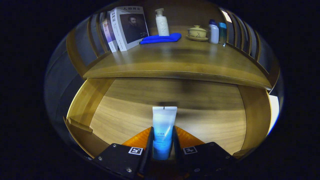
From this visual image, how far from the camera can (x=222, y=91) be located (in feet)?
0.662

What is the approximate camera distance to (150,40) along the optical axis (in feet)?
0.752

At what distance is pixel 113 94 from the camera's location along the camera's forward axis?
0.824 feet

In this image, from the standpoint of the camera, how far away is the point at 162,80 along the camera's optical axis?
26.3 centimetres

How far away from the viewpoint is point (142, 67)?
0.379 feet

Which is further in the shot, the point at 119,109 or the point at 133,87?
the point at 133,87

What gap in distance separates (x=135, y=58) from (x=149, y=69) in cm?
7.1

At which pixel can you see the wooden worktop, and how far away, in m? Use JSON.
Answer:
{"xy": [180, 62], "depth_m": 0.109}

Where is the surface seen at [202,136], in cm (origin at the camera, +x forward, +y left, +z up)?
(13.7, -8.6, -10.7)

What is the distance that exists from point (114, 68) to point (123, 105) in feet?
0.422

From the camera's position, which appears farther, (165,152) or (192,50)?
(192,50)

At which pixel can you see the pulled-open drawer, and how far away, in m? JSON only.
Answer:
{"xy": [130, 110], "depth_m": 0.204}

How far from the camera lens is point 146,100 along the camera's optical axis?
21.9 cm

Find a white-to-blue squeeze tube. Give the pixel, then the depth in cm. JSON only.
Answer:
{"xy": [163, 130], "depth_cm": 12.0}

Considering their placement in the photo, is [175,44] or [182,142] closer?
[182,142]

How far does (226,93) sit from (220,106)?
2.46 inches

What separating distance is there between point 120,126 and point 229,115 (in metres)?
0.283

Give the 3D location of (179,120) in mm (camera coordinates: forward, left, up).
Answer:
(171, -38, -70)

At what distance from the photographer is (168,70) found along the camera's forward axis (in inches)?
3.92

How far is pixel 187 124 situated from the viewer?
0.533ft
